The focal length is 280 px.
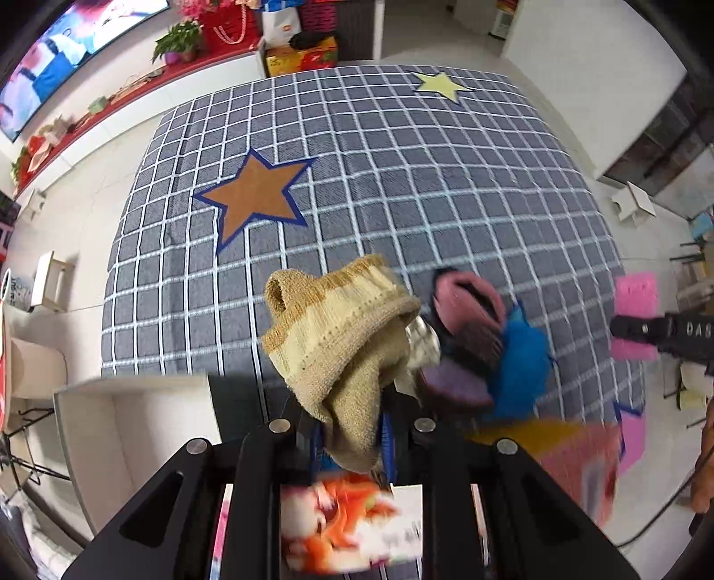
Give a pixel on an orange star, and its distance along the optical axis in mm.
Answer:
(253, 196), 289 mm

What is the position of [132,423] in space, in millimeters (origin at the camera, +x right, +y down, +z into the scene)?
(-244, 133, 214)

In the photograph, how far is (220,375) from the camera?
24.0 cm

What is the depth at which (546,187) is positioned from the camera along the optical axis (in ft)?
0.968

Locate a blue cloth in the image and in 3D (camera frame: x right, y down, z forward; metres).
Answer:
(522,365), at (0.140, 0.050, 0.187)

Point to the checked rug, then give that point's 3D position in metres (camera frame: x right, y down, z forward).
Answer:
(401, 178), at (0.060, -0.147, 0.294)

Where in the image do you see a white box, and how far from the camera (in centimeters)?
[134,437], 21.0 centimeters

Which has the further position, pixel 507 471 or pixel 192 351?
pixel 192 351

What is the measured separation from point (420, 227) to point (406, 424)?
239 millimetres

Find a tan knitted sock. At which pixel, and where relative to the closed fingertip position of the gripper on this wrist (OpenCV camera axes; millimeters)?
(344,338), offset (-1, -25, -55)

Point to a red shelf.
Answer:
[155,82]

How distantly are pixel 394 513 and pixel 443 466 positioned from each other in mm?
142

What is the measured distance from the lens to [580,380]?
23.2cm

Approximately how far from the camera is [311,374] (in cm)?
7.7

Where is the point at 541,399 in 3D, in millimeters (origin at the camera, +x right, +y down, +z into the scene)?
(207, 102, 231)

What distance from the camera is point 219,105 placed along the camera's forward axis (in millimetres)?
341

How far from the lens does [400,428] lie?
7.7cm

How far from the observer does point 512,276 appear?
0.867 feet

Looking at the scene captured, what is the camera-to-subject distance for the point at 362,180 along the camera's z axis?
29.3 cm

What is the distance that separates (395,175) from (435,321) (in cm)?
17.7

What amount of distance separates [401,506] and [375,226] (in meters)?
0.257

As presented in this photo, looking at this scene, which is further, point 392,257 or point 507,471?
point 392,257

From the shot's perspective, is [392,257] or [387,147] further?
[387,147]
